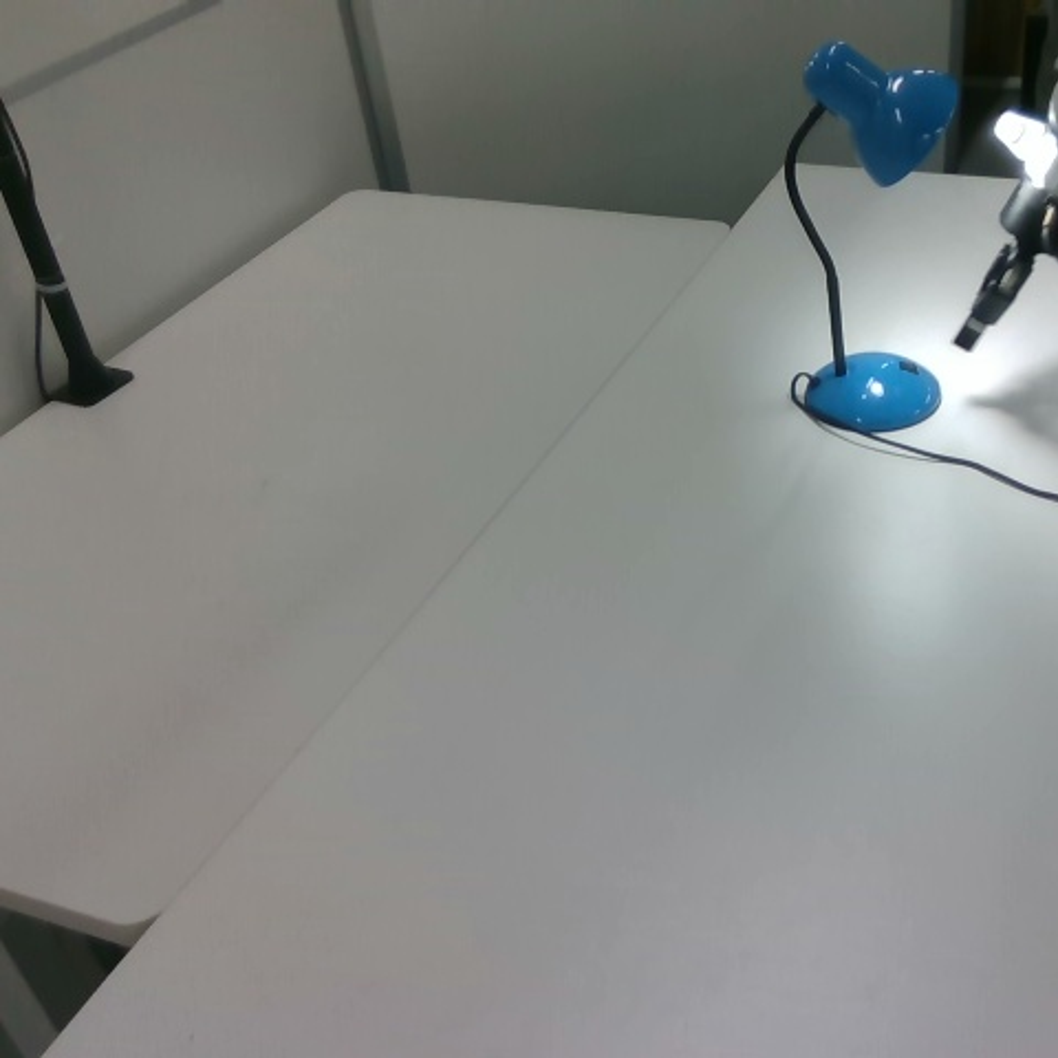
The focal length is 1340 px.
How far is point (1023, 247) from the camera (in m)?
1.245
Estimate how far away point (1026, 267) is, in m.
1.250
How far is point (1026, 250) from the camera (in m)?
1.245
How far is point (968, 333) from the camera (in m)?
1.324
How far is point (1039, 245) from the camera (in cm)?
124.1
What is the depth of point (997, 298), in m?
1.256
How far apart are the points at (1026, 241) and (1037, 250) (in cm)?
1.3
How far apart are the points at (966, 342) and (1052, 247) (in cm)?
13.1
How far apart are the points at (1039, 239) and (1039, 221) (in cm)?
1.6
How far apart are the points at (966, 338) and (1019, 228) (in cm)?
12.8
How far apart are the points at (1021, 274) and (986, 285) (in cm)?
4.7
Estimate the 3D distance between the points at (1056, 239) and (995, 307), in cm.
8.3
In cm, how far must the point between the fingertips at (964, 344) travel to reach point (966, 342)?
1.5
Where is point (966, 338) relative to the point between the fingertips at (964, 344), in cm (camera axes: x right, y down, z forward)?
-0.1, -0.4, -1.8
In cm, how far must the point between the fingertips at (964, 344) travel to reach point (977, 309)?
6.3
